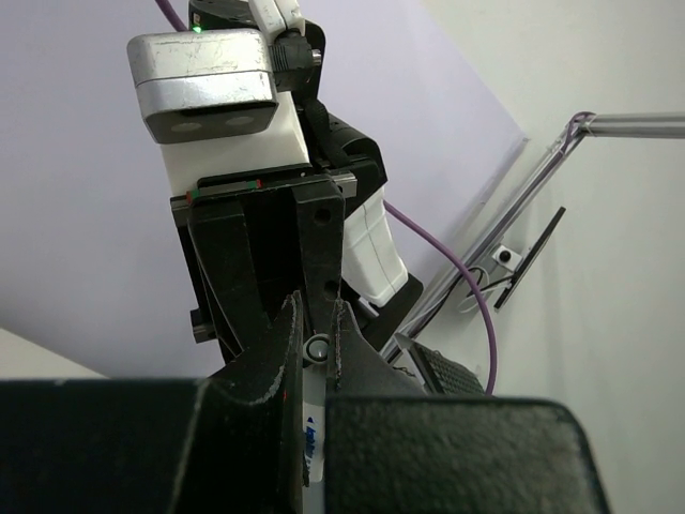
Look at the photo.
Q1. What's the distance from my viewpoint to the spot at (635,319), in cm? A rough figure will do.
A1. It's 122 centimetres away.

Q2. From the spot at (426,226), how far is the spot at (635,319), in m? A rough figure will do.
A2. Close to 0.79 metres.

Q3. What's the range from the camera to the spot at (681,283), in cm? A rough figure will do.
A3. Somewhere near 122 centimetres.

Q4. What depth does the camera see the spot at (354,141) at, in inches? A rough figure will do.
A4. Around 11 inches.

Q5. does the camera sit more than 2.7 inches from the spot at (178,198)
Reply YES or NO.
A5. YES

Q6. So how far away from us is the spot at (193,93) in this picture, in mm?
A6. Looks like 123 millimetres.

